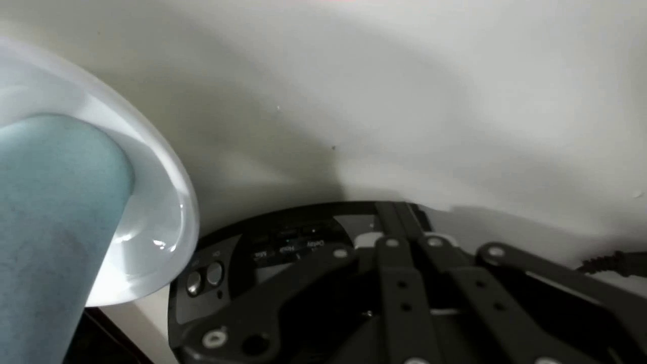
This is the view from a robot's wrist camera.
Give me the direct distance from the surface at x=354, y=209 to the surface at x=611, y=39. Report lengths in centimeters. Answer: approximately 13.0 centimeters
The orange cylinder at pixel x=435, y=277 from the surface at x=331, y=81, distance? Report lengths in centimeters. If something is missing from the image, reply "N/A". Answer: N/A
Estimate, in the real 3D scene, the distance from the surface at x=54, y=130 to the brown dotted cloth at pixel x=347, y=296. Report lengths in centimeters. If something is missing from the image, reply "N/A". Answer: N/A
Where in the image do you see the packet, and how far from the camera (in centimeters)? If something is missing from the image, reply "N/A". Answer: N/A
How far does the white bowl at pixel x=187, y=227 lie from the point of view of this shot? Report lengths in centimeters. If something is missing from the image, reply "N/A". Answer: approximately 16.2 centimeters
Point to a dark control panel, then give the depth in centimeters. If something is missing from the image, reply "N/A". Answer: x=288, y=243, 18.9 centimeters
